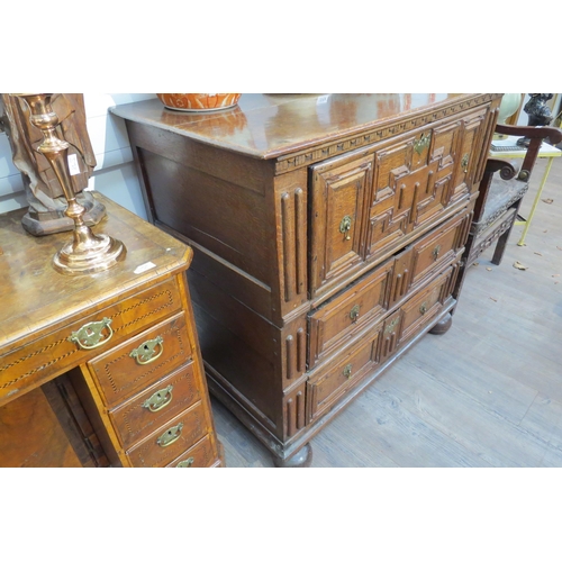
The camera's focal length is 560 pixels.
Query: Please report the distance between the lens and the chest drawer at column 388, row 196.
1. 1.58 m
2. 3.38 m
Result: 1
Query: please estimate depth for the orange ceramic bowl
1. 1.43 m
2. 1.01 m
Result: 1
